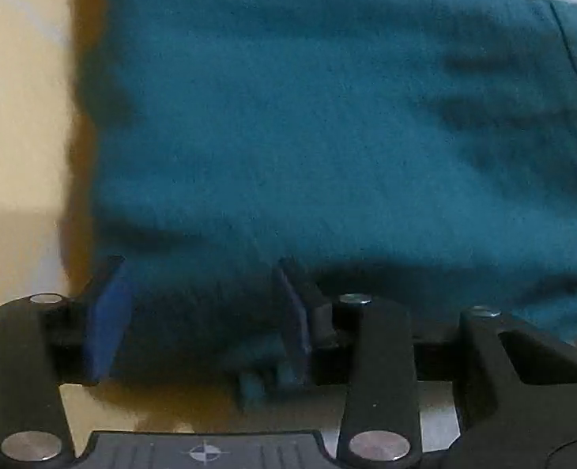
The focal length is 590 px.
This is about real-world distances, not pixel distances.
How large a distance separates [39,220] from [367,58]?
0.517ft

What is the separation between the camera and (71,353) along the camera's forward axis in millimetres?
95

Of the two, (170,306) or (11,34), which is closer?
(170,306)

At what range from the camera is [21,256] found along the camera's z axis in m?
0.188

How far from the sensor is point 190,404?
0.616 feet

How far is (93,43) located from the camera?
23.9 cm

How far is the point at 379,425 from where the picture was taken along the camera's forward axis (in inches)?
2.81

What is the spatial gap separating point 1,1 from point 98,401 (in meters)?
0.181

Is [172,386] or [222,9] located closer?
[172,386]

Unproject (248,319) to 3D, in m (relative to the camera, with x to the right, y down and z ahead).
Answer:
(-0.011, 0.026, 0.174)

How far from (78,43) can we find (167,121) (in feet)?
0.236

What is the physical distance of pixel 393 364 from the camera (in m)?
0.087

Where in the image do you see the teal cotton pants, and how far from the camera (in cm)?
(334, 116), 23.3 cm

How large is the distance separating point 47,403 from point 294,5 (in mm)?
221

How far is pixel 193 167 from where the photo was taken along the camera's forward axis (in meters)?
0.196

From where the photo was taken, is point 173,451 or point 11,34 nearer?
point 173,451

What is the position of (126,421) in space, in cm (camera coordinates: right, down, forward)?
(-5.0, 6.2, 17.9)

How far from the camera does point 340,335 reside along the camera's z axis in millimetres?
107
